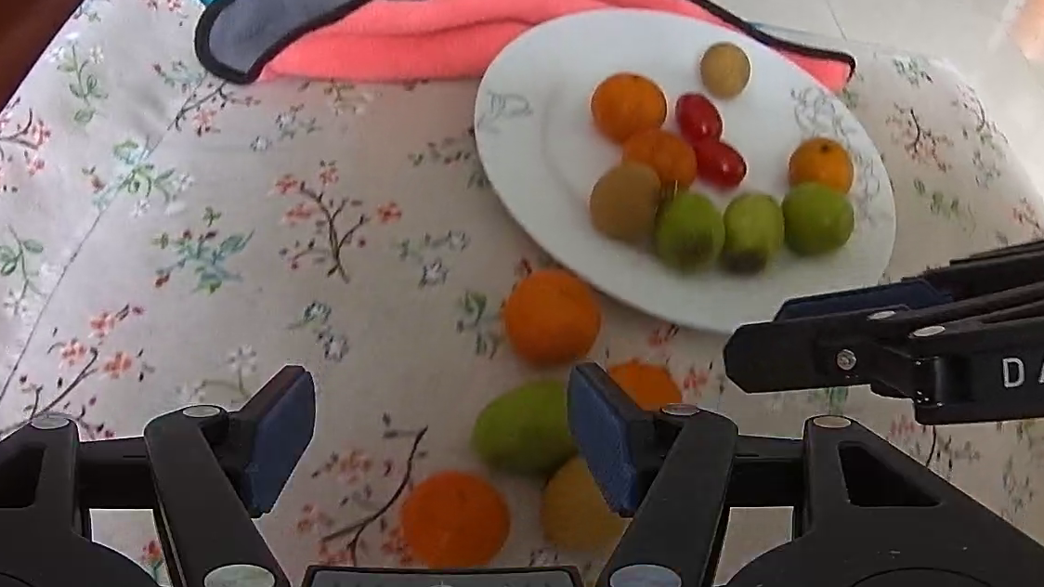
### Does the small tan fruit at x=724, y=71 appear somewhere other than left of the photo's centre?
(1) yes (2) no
(1)

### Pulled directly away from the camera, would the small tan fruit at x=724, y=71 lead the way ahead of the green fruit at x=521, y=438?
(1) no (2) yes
(2)

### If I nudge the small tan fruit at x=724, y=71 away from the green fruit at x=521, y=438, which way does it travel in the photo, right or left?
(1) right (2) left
(1)

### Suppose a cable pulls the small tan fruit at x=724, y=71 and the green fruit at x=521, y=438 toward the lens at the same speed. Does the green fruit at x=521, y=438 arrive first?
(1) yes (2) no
(1)

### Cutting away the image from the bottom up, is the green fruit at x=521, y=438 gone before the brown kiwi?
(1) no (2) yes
(2)

